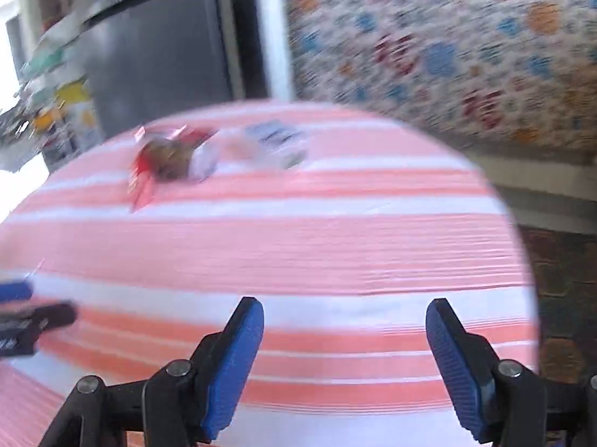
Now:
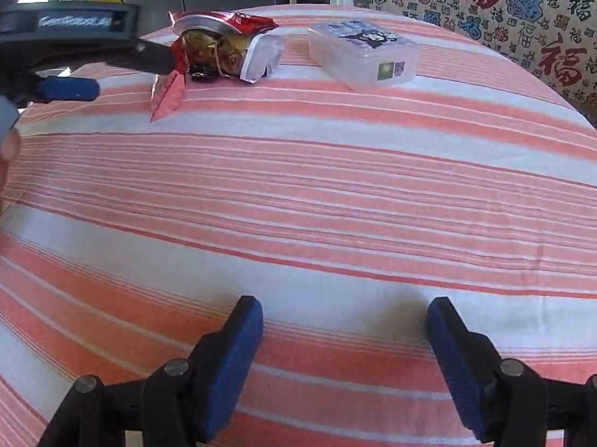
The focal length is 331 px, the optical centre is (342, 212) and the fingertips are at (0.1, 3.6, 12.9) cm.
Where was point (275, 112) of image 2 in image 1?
[218, 199]
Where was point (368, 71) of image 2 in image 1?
[276, 163]
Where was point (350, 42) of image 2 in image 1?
[265, 143]
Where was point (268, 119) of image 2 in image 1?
[214, 204]
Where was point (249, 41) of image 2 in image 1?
[195, 149]
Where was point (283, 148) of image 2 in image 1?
[225, 222]
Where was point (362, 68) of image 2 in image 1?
[275, 160]
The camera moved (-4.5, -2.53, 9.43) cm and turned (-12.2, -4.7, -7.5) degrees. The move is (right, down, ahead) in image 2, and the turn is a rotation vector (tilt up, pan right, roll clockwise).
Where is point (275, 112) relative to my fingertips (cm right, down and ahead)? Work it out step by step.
Match in image 1: (218, 199)
Lens distortion: too large to triangulate
Estimated depth ≈ 20.9 cm
Right of the camera ≈ -4.4 cm
Down from the camera ≈ -6.6 cm
Offset = (right, down, depth) − fingertips = (-4.4, -6.6, 20.9) − (0.1, 3.6, 12.9) = (-4.5, -10.2, 8.0) cm
Would the fingertips close on that exact spot? no
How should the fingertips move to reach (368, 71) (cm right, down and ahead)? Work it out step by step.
Match in image 1: (276, 163)
Lens distortion: small
Corrected for the turn = (276, 163) rotated by (12.2, 4.7, 7.5) degrees = (313, 82)
Disparity in x = 313 − 368 = -55 px
Pixels from centre = 313 − 342 = -29 px
Depth = (focal length × move right − pixels from centre × move ahead) / disparity = (331 × (-4.5) − (-29) × 9.43) / (-55) = (-1489.5 − (-273.47)) / (-55) = -1216.03 / (-55) = 22.1 cm
Right of the camera ≈ 1.8 cm
Down from the camera ≈ -10.2 cm
Offset = (right, down, depth) − fingertips = (1.8, -10.2, 22.1) − (0.1, 3.6, 12.9) = (1.7, -13.8, 9.2) cm
Would the fingertips close on that exact spot? no
